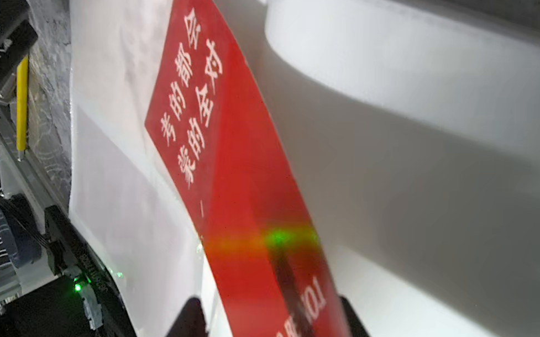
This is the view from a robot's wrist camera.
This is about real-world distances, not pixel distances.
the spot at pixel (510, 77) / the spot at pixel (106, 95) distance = 21.6 cm
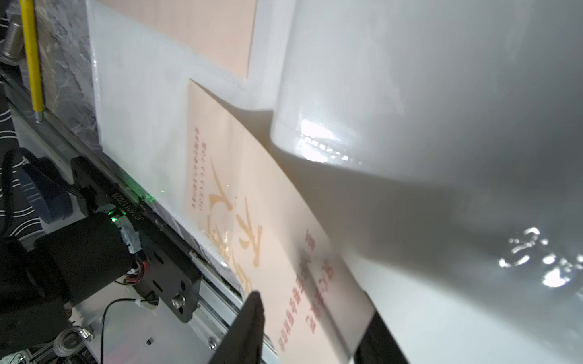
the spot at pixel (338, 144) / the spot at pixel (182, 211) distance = 14.3 cm
